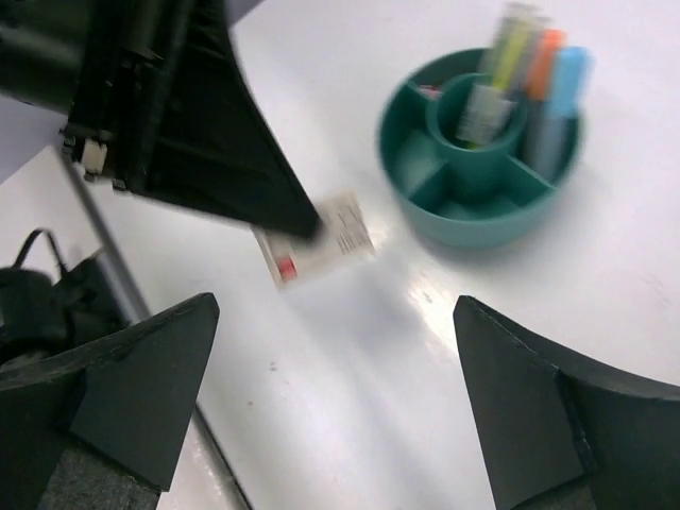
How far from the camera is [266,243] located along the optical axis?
0.653 ft

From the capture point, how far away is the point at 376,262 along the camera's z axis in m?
0.401

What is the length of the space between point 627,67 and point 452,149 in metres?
0.241

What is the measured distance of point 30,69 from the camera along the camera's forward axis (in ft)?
0.479

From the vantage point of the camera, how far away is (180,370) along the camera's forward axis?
0.397 feet

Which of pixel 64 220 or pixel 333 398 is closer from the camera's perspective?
pixel 333 398

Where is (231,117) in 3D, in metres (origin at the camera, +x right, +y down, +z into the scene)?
(-0.049, -0.056, 0.172)

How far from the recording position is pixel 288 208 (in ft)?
0.623

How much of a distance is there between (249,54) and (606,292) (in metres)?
0.473

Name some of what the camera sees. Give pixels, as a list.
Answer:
- round teal organizer (468, 218)

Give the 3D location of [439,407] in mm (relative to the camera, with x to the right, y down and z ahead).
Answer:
(76, 132, 352)

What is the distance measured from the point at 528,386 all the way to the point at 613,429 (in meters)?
0.028

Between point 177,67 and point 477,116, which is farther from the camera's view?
point 477,116

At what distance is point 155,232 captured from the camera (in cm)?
48.1

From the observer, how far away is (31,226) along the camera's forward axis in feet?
1.723

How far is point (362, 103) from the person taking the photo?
1.491ft

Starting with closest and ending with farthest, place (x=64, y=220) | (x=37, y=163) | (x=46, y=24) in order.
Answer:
(x=46, y=24) < (x=64, y=220) < (x=37, y=163)

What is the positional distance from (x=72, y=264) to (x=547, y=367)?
1.803 ft
